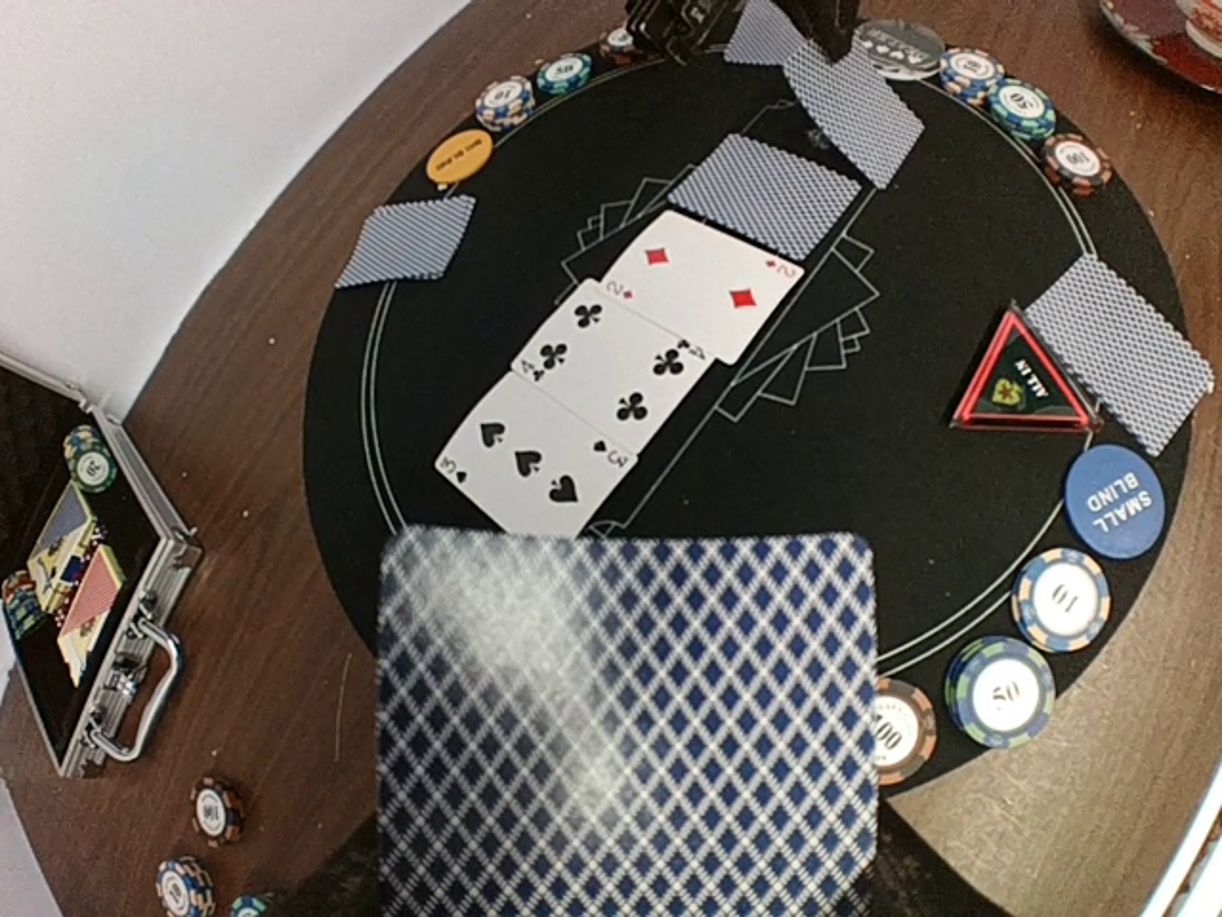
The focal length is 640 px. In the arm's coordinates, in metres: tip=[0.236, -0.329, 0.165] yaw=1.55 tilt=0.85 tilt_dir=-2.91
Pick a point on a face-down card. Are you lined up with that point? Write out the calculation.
Face-down card: pixel (631, 728)
Where the gripper would land if lowered straight down: (634, 811)
Offset right in the picture: about 0.008 m
Offset up in the picture: about 0.013 m
Picture right, in the arm's axes = (cos(yaw), sin(yaw)) = (cos(1.55), sin(1.55)) = (0.021, 1.000)
Picture up, in the arm's axes = (-sin(yaw), cos(yaw)) = (-1.000, 0.021)
Move = offset right * picture right + offset up * picture up = 0.008 * (0.021, 1.000) + 0.013 * (-1.000, 0.021) = (-0.013, 0.008) m
New position = tip + move = (0.236, -0.329) + (-0.013, 0.008) = (0.223, -0.321) m
Distance to move = sqrt((-0.013)^2 + 0.008^2) = 0.015 m
Lined up (within 0.02 m)? 0.015 < 0.02, so yes
